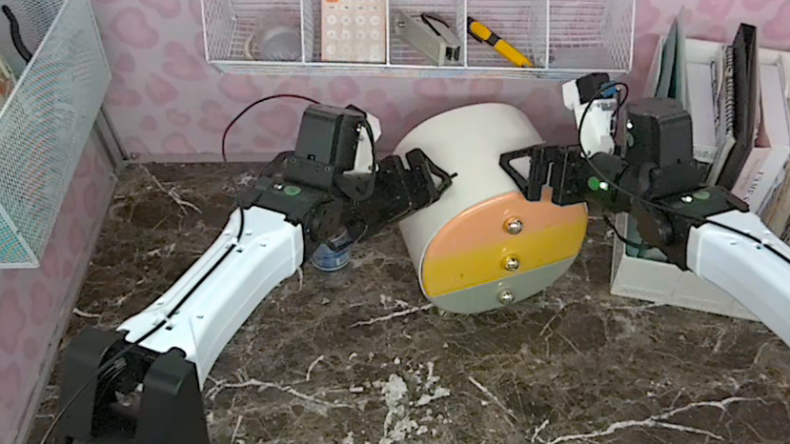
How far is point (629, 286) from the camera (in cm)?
103.0
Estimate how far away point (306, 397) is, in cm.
95.2
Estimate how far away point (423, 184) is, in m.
0.793
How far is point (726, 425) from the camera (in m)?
0.922
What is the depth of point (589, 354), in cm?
98.7
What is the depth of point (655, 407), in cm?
93.7
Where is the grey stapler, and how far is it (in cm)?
(424, 31), 102.2 cm
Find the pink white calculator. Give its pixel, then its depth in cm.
(352, 0), 96.6 cm
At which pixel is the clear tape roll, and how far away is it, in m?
(283, 43), 0.998 m
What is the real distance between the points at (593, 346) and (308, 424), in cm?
40.4
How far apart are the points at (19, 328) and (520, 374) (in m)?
0.702
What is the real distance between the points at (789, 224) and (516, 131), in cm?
43.5
